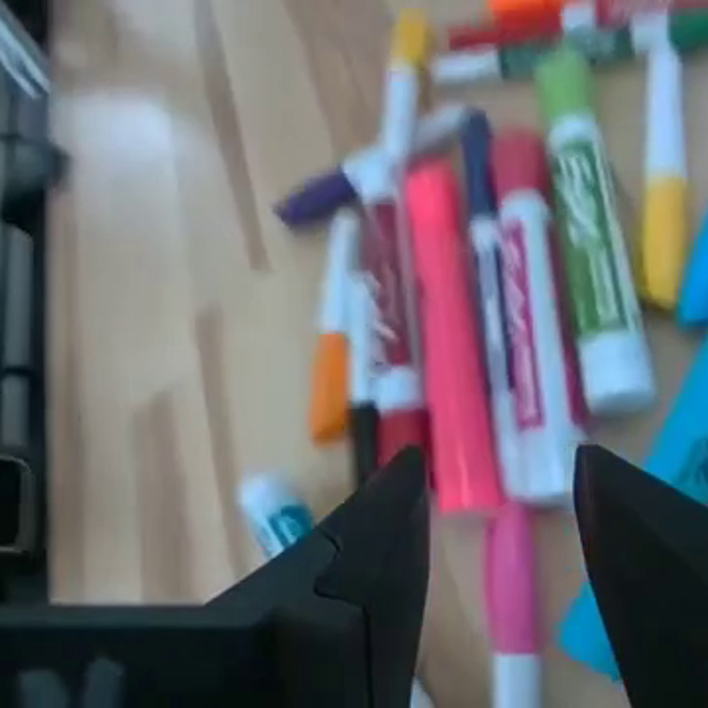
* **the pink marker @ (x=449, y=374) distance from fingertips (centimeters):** 8
